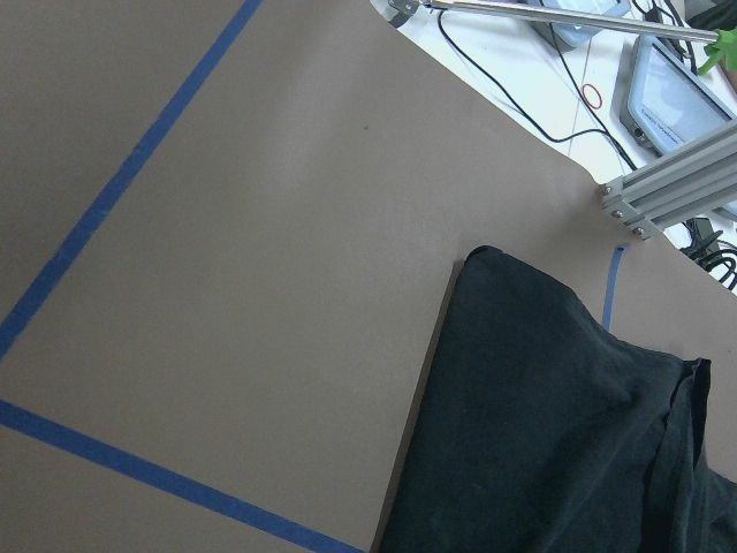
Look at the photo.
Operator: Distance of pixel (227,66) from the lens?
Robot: Approx. 37.6 centimeters
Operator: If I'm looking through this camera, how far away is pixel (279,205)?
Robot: Approx. 36.3 centimeters
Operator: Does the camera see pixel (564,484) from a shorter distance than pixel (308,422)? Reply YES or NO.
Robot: NO
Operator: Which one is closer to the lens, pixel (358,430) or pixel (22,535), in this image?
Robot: Pixel (22,535)
